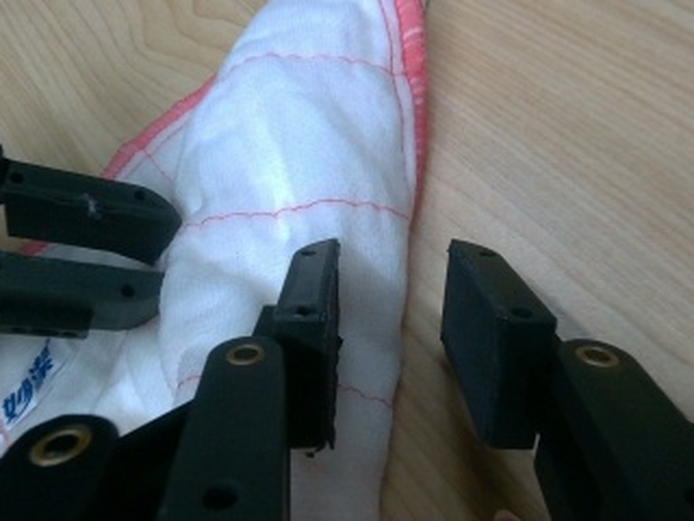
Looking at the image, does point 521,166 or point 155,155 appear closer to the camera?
point 521,166

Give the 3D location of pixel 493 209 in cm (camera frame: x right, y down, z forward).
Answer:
(3.9, -1.4, 12.6)

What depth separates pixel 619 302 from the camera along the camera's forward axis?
0.108 metres

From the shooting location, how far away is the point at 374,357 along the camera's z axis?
92 mm

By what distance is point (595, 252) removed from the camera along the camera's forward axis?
0.114 meters

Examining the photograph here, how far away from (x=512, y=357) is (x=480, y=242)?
0.057 metres

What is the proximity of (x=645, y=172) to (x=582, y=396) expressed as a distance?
0.085m

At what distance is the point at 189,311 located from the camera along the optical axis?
9.4 cm

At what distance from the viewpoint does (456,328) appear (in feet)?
0.295

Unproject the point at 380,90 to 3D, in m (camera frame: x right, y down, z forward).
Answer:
(0.008, -0.042, 0.115)

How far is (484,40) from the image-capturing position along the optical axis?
15.2cm

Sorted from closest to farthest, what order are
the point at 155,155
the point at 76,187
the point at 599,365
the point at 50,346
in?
the point at 599,365 < the point at 76,187 < the point at 50,346 < the point at 155,155

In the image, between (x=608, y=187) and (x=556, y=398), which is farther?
(x=608, y=187)

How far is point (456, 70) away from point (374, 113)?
55mm

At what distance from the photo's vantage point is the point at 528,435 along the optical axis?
0.249ft

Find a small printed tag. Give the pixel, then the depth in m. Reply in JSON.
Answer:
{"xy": [27, 396], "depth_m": 0.137}

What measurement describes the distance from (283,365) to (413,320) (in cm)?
5.6

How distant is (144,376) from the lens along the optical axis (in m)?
0.106
